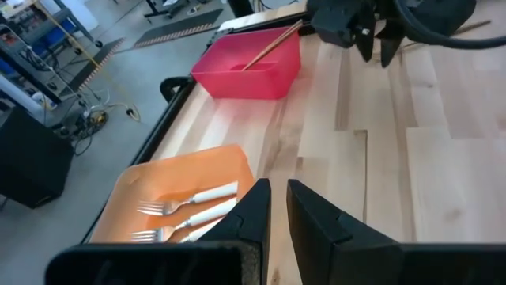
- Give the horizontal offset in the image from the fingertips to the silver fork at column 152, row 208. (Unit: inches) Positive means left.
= 6.2
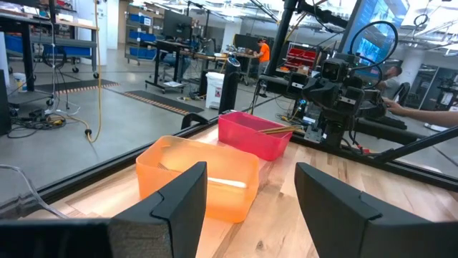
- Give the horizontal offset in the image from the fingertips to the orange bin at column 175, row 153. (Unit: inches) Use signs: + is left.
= 4.6
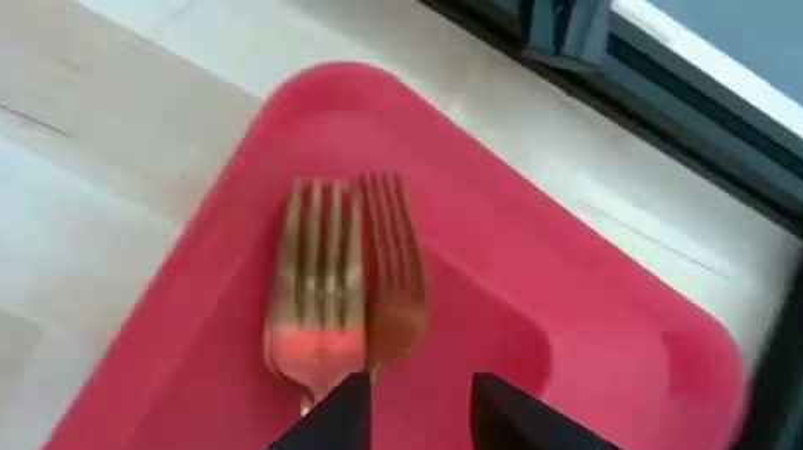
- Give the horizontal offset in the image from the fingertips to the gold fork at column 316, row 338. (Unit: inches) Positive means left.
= 1.1
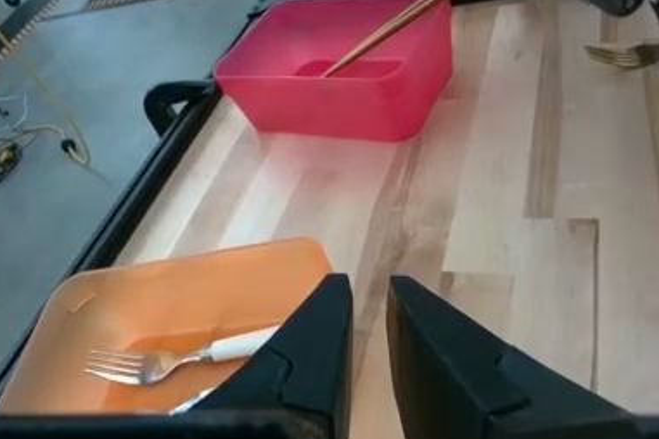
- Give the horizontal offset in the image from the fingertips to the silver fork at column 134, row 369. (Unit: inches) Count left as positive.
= 5.1
